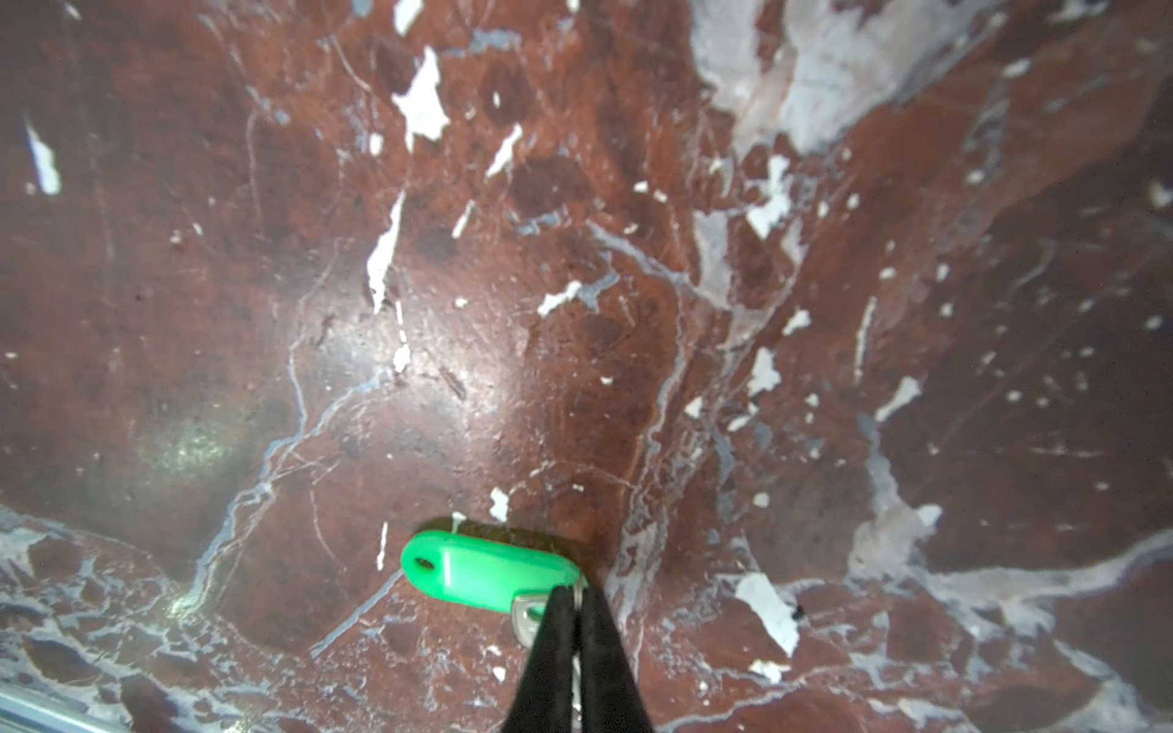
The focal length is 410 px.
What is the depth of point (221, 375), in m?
0.098
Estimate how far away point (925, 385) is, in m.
0.084
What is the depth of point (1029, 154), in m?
0.070
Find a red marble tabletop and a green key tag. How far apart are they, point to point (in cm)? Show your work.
Red marble tabletop: pixel (572, 284), depth ≈ 8.4 cm
Green key tag: pixel (488, 570), depth ≈ 10.4 cm
Difference across the image ≈ 6.7 cm
Depth difference = 10.4 - 8.4 = 2.0 cm
Distance = sqrt(difference across the image^2 + depth difference^2) = sqrt(6.7^2 + 2.0^2) = 7.0 cm
